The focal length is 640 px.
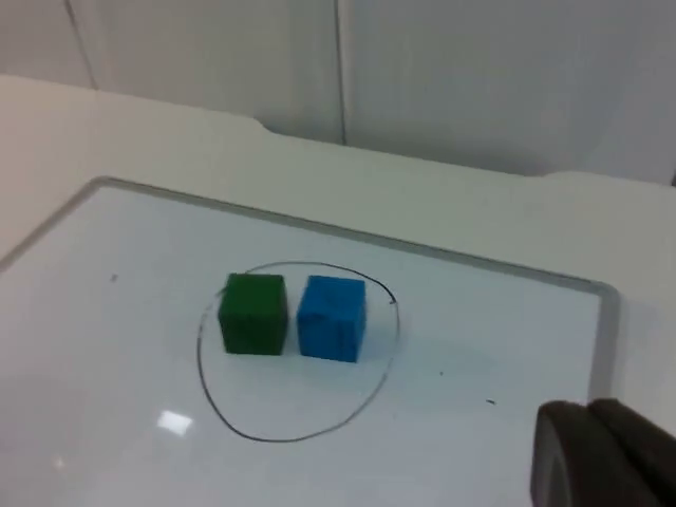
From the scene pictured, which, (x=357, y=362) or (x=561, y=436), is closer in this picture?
(x=561, y=436)

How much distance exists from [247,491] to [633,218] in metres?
0.484

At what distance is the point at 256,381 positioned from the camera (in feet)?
1.712

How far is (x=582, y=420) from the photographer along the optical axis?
10.7 cm

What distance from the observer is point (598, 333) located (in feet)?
1.808

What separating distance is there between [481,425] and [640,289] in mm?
224

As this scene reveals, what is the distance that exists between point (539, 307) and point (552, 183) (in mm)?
216

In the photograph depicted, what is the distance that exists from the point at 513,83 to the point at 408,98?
0.411ft

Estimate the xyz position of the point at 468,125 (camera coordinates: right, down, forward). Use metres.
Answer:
(0.158, -0.176, 0.776)

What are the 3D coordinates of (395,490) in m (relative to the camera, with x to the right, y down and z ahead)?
(0.040, 0.151, 0.445)

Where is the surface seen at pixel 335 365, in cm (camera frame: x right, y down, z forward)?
(-0.1, 7.8, 53.3)

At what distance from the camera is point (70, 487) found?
0.456m

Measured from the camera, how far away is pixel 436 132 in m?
0.798

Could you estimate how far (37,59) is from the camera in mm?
945

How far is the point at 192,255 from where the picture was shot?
0.649m

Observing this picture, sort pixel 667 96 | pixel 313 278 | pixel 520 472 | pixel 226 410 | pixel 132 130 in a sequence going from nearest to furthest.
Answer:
pixel 520 472, pixel 226 410, pixel 313 278, pixel 667 96, pixel 132 130

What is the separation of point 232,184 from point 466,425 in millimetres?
408

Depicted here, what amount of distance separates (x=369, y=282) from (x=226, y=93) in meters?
0.398

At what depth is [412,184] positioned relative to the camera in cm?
74.2

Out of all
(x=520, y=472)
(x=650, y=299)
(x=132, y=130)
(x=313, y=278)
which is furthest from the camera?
(x=132, y=130)

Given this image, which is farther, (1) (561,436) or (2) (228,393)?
(2) (228,393)

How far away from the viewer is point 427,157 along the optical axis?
826 mm

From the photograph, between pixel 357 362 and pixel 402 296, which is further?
pixel 402 296
